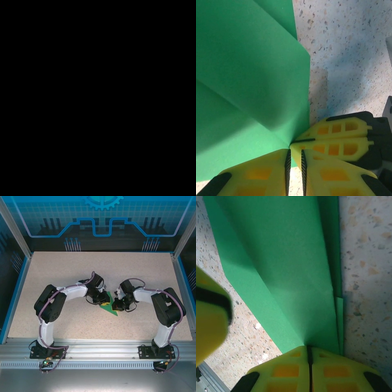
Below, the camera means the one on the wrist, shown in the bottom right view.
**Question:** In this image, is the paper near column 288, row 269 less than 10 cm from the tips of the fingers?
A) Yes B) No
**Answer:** A

